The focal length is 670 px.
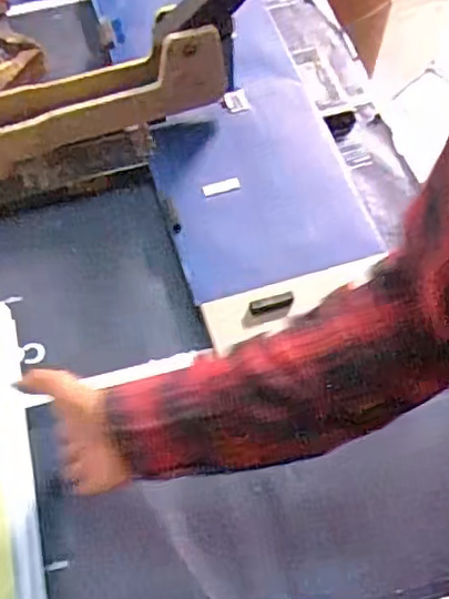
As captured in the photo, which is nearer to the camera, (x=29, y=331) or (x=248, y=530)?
(x=248, y=530)

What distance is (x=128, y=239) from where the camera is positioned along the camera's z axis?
2.405 feet

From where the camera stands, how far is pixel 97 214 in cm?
76.1

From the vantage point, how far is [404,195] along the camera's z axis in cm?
80.7

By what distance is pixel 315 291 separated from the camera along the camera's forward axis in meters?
0.684

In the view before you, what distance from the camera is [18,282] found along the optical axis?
72.8 centimetres

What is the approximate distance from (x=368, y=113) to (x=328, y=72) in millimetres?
70

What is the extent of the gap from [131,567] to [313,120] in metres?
0.544

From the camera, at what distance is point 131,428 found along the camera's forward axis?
0.465 meters

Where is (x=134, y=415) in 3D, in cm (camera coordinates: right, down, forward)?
(-6.3, 8.2, 46.5)

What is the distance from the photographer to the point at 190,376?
0.474 meters

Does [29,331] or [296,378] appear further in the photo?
[29,331]

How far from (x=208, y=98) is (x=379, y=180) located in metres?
0.224

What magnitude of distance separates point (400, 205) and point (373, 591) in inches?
17.02

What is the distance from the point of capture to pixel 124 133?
30.05 inches

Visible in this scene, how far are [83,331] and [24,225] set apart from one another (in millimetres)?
159

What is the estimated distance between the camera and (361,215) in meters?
0.792

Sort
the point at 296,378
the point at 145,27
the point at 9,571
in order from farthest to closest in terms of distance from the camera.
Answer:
the point at 145,27, the point at 9,571, the point at 296,378

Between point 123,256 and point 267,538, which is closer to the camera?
point 267,538

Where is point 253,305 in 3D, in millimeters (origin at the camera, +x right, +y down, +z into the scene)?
(29, 6, 678)

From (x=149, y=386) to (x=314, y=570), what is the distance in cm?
26.3

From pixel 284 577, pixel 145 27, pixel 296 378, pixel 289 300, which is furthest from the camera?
pixel 145 27

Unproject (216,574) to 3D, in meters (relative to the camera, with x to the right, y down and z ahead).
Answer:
(-0.007, 0.252, 0.601)
